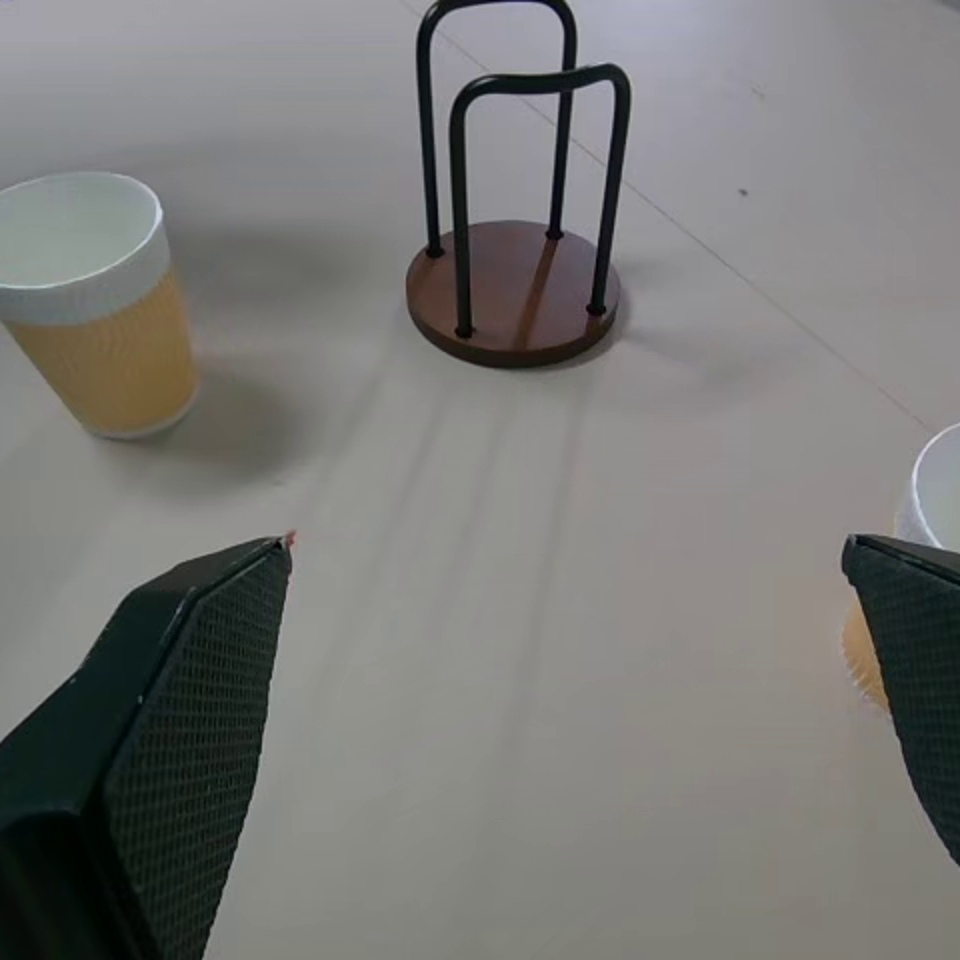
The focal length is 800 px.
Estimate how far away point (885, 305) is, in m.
0.39
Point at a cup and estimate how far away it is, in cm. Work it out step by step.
Pixel: (65, 255)
Opposite edges: (26, 353), (167, 241)
Apparent span = sqrt((167 - 26)^2 + (353 - 241)^2) = 180 px
Real span: about 6.6 cm
Distance from the camera = focal length * real span / apparent span = 800 * 6.6 / 180 = 29.3 cm
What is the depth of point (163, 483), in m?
0.31
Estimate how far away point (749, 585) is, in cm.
28.6
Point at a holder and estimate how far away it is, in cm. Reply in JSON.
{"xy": [501, 291], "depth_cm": 37.9}
